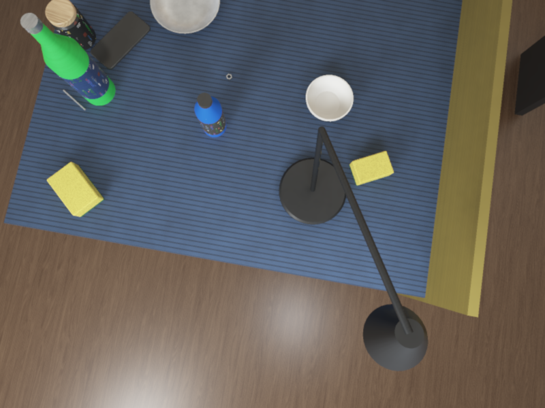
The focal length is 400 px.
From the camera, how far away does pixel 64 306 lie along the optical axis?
1831mm

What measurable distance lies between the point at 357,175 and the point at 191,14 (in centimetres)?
58.7

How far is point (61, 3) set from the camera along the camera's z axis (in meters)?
0.897

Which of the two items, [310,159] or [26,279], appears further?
[26,279]

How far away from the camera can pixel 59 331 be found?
5.961 feet

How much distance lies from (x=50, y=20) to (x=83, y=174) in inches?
13.69

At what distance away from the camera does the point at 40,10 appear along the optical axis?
200.9 cm

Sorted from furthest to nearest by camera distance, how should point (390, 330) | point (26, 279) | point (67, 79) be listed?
point (26, 279), point (67, 79), point (390, 330)

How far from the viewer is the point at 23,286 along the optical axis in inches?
72.41

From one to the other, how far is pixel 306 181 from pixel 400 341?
0.480 m

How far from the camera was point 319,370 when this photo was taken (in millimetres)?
1815

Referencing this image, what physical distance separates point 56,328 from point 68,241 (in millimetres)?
395

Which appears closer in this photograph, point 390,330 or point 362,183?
point 390,330

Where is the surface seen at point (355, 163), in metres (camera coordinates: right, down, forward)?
(0.195, -0.095, 0.943)

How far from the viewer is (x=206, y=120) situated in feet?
2.848

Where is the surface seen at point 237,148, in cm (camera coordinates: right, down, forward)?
(-8.6, -13.6, 98.4)

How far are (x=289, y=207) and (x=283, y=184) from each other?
0.188 ft

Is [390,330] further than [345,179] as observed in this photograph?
No

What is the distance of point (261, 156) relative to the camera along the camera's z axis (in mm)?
982

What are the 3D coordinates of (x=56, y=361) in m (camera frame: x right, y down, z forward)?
(-0.971, 0.708, 1.801)

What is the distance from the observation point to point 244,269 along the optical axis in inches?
73.45

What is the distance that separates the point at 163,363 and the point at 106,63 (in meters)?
1.345

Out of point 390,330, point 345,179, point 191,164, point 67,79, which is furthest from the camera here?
point 191,164
